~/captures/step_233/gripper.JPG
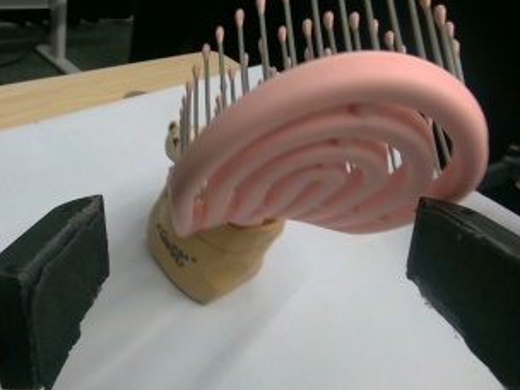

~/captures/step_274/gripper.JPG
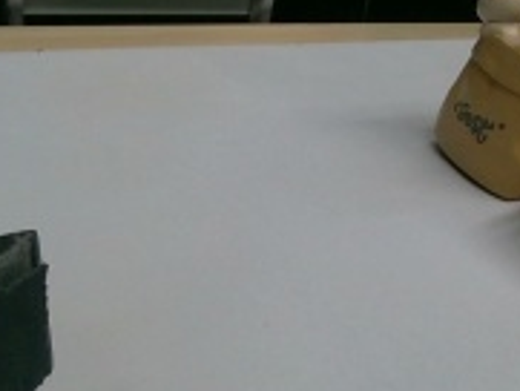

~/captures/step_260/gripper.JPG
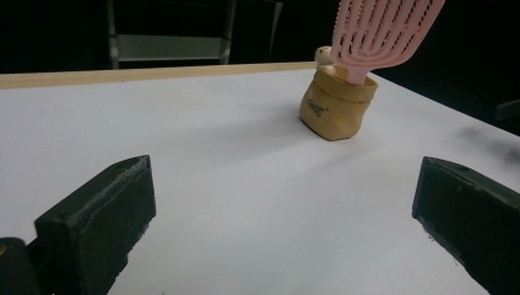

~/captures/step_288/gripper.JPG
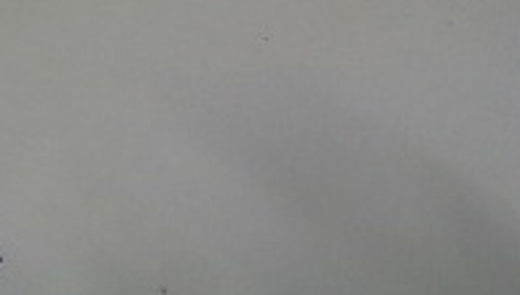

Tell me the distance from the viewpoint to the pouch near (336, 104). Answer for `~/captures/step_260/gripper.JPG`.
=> 31.4 cm
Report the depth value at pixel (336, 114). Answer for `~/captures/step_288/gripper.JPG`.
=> 18.5 cm
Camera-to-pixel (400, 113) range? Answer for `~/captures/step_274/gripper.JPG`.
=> 41.4 cm
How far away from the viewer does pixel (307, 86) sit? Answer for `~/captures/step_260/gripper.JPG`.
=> 50.4 cm
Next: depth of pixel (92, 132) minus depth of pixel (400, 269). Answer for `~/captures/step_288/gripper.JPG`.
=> 3.4 cm
